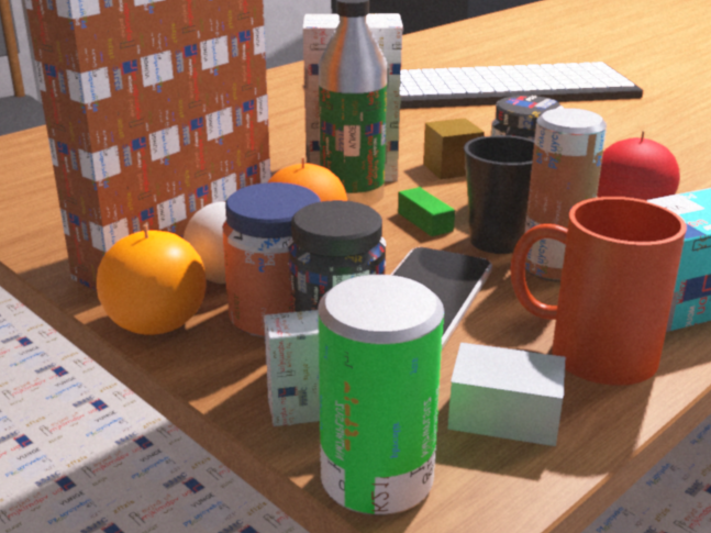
1. What's the distance to the jar seen at column 259, row 251 from the camera position?
61.3 cm
2. Tell me how far into the scene the keyboard seen at column 513, row 82 sits, measured from the camera.
118.1 cm
3. How far away does the block seen at column 507, row 393 sit from the point where this was shot?
53.9 cm
4. Now find how far the spot at column 117, row 299 is from the cup seen at column 498, row 190.
32.6 cm
5. Depth check: which is nearer the camera, the spot at column 97, row 57 or the cup seen at column 498, row 190?
The spot at column 97, row 57
6. What's the camera's distance to the spot at column 543, row 43?
143.8 cm
